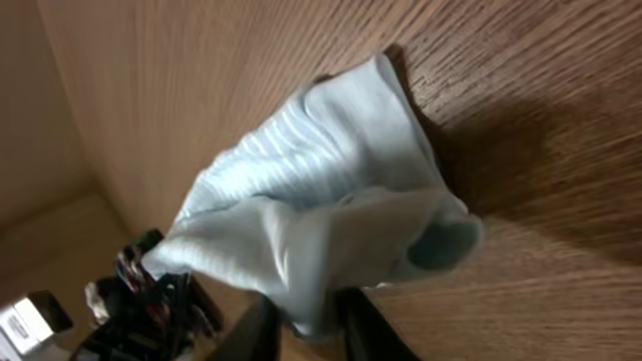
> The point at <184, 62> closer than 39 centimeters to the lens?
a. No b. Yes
b
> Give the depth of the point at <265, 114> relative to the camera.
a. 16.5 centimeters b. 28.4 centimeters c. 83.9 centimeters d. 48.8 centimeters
a
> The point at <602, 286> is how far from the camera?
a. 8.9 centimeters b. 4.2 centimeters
a
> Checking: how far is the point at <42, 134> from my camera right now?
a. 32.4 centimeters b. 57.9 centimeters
b
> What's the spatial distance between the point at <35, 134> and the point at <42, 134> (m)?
0.011 meters
